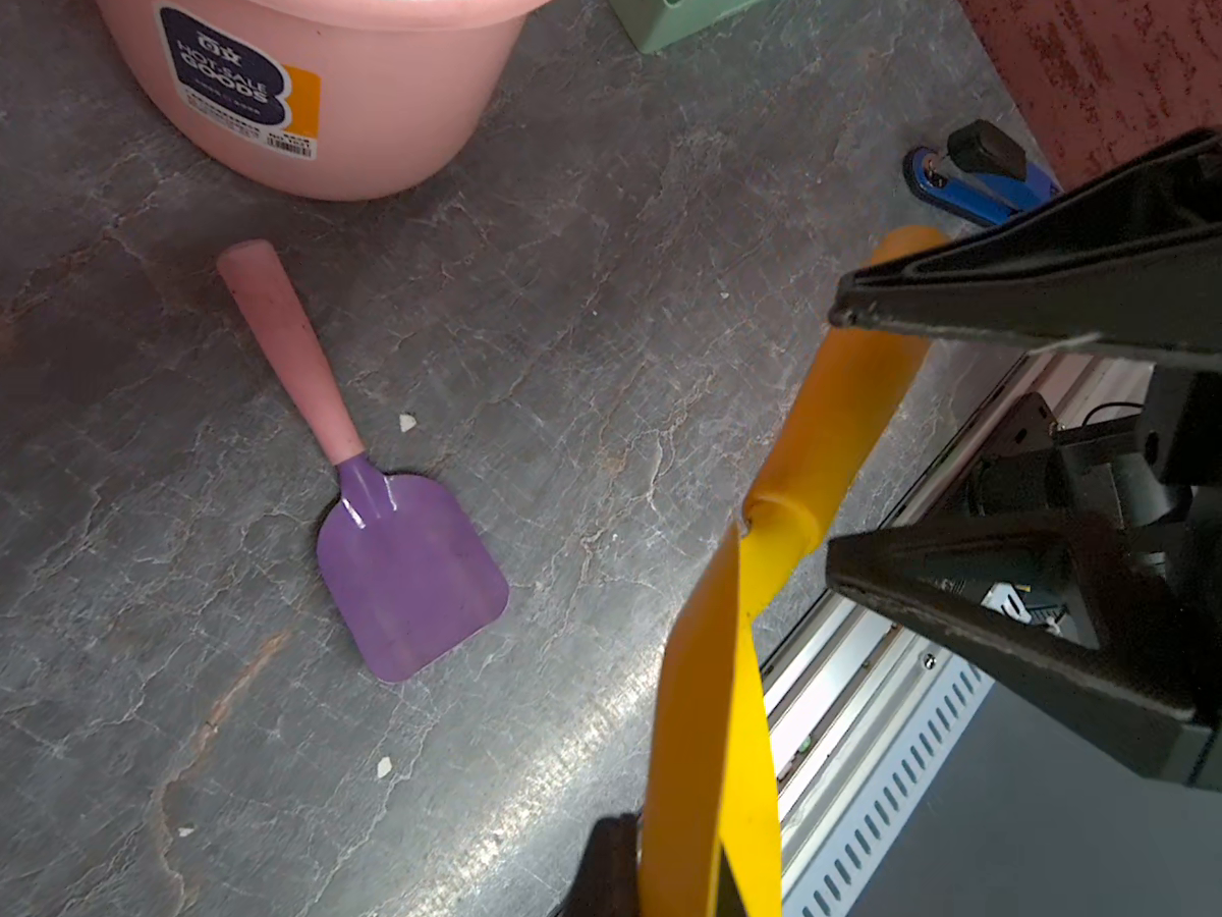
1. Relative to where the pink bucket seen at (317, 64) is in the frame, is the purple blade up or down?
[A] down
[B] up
A
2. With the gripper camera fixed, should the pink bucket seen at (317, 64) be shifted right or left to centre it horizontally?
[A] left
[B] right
B
